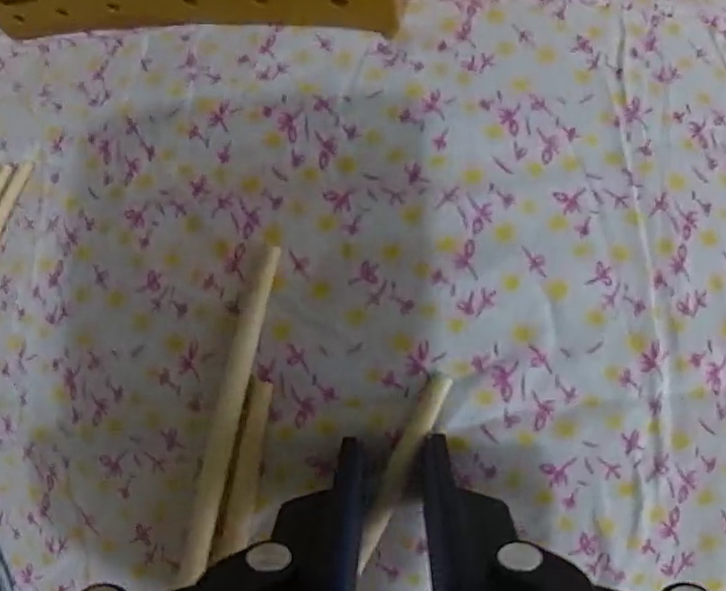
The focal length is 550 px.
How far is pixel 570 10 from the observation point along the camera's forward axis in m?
0.139

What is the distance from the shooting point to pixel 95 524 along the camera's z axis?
0.422ft

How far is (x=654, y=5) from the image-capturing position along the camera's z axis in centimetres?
13.7

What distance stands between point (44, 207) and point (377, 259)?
10.4cm

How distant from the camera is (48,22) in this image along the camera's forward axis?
154mm

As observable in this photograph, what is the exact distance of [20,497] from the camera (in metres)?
0.132

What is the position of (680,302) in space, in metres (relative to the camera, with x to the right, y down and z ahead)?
(0.079, 0.001, 0.122)

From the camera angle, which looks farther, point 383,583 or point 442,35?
point 442,35

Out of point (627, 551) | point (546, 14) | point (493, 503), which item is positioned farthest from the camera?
point (546, 14)

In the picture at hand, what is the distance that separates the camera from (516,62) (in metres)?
0.138

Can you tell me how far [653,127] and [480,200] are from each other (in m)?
0.055

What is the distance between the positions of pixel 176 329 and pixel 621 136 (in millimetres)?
127

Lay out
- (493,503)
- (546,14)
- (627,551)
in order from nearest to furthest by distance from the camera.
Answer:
(493,503), (627,551), (546,14)

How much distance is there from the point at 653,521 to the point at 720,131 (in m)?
0.108

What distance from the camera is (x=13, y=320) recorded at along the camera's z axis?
0.466 feet

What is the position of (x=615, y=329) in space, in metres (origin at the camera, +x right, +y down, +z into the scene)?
(0.061, 0.008, 0.123)

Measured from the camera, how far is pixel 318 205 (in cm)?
13.7

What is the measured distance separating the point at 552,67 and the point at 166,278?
118 millimetres

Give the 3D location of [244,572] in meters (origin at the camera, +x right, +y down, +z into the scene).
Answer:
(-0.018, 0.040, 0.071)

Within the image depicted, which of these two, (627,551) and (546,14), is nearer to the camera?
(627,551)

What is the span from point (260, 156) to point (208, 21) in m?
0.053

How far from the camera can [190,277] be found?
0.137m

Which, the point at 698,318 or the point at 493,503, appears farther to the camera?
the point at 698,318
